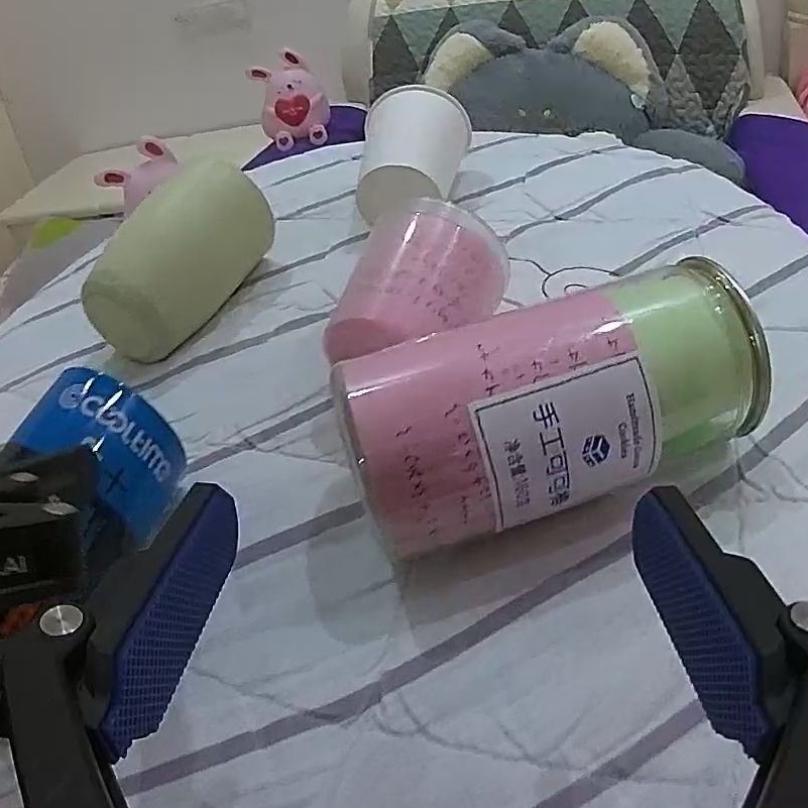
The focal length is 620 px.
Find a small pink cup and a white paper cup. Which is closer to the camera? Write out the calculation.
Small pink cup: at (434, 267), depth: about 24.2 cm
White paper cup: at (418, 131), depth: about 36.2 cm
Depths: 24.2 < 36.2
Closer: small pink cup
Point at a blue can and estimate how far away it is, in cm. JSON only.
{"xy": [87, 409], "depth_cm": 19.5}
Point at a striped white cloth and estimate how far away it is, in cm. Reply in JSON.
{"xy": [468, 751], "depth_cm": 14.2}
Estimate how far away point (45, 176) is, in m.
1.68
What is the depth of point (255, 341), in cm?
31.1
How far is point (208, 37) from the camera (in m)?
1.32
